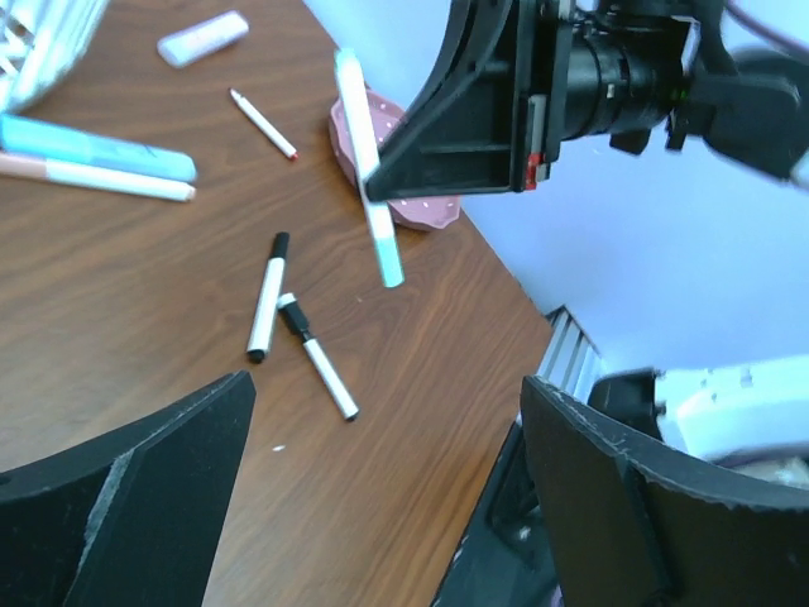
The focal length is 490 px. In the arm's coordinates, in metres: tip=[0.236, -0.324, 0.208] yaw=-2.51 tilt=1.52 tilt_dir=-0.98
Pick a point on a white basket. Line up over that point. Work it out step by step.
White basket: pixel (46, 37)
Where the gripper would land: (165, 523)
Offset right in the picture ≈ -0.157 m
Offset up in the picture ≈ 0.224 m
Picture right, in the arm's axes = (cos(yaw), sin(yaw)) = (cos(-2.51), sin(-2.51)) = (-0.807, -0.590)
Picture up, in the arm's axes = (-sin(yaw), cos(yaw)) = (0.590, -0.807)
Move = offset right × picture right + offset up × picture up = -0.157 × (-0.807, -0.590) + 0.224 × (0.590, -0.807) = (0.259, -0.088) m
New position = tip + move = (0.236, -0.324) + (0.259, -0.088) = (0.495, -0.412) m
Length of the move = √(0.259² + (-0.088)²) = 0.274 m
Lined up before the move (within 0.02 m)? 0.274 ≥ 0.02, so no
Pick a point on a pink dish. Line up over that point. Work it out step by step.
Pink dish: pixel (420, 214)
Where the gripper would land: (165, 523)
Offset right in the picture ≈ 0.174 m
Offset up in the picture ≈ 0.358 m
Picture right, in the arm's axes = (cos(yaw), sin(yaw)) = (cos(-2.51), sin(-2.51)) = (-0.807, -0.590)
Picture up, in the arm's axes = (-sin(yaw), cos(yaw)) = (0.590, -0.807)
Move = offset right × picture right + offset up × picture up = 0.174 × (-0.807, -0.590) + 0.358 × (0.590, -0.807) = (0.071, -0.392) m
New position = tip + move = (0.236, -0.324) + (0.071, -0.392) = (0.307, -0.716) m
Length of the move = √(0.071² + (-0.392)²) = 0.398 m
Lined up before the move (within 0.02 m)? 0.398 ≥ 0.02, so no
